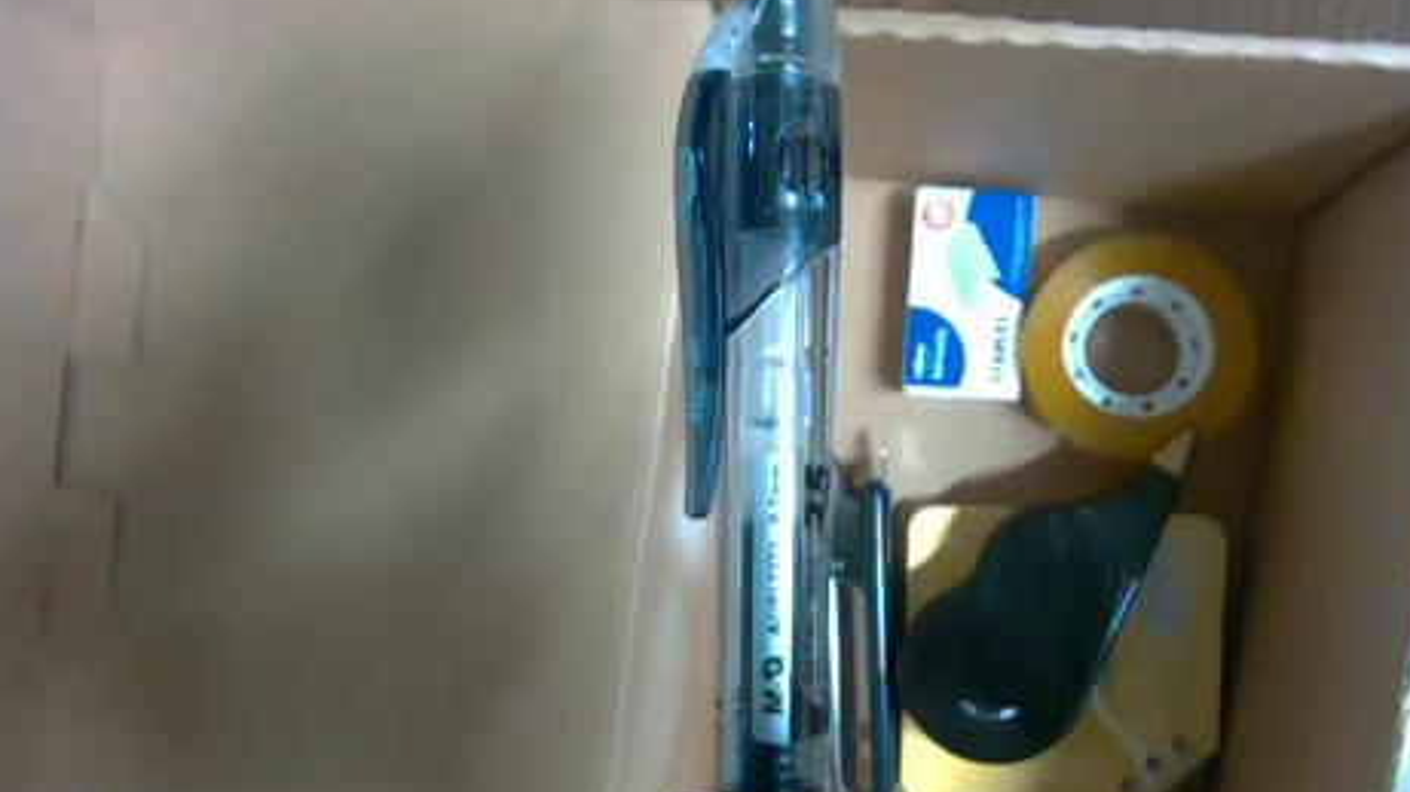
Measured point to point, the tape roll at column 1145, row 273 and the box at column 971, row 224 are 0.045 m apart.
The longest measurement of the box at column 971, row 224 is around 0.053 m.
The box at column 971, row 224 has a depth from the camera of 0.253 m.
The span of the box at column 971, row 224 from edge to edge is 0.029 m.
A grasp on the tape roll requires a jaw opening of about 0.056 m.
